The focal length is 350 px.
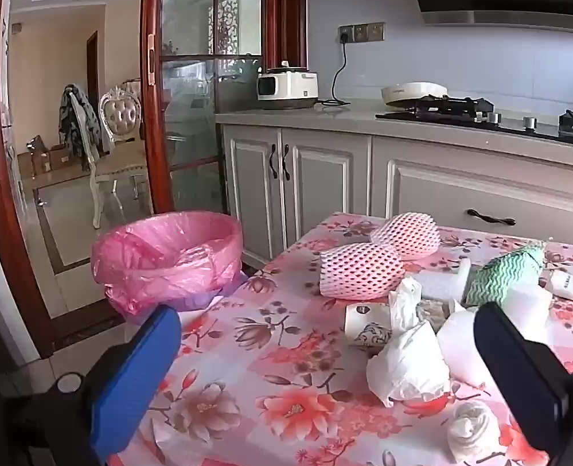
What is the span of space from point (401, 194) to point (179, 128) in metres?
1.075

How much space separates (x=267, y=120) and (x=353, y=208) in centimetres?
45.1

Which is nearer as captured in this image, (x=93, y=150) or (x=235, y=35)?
(x=235, y=35)

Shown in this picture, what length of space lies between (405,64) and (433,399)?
1422 millimetres

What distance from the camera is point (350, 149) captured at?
40.00 inches

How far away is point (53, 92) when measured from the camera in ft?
14.325

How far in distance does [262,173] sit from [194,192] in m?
0.482

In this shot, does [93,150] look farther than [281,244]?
Yes

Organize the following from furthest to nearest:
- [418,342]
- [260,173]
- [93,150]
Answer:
1. [93,150]
2. [260,173]
3. [418,342]

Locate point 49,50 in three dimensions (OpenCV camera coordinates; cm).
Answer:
(-379.9, -268.0, 403.0)

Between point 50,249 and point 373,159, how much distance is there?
7.609 feet

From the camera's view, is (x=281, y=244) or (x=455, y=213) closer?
(x=455, y=213)

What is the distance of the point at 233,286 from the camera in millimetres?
537

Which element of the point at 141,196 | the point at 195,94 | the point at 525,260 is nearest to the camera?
the point at 525,260

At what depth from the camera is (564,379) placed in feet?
0.199

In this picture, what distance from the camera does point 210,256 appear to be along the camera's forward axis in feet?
1.592

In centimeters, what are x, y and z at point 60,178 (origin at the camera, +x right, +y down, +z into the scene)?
(-310.0, -66.1, 406.1)

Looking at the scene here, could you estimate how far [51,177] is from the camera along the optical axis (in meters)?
4.196

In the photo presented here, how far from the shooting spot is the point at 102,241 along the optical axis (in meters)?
0.535

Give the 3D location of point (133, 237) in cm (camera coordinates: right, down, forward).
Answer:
(-28.4, 1.2, 61.2)

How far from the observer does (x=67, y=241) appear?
7.458 ft

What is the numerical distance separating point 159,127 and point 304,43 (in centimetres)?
88.8

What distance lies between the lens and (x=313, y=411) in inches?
12.63
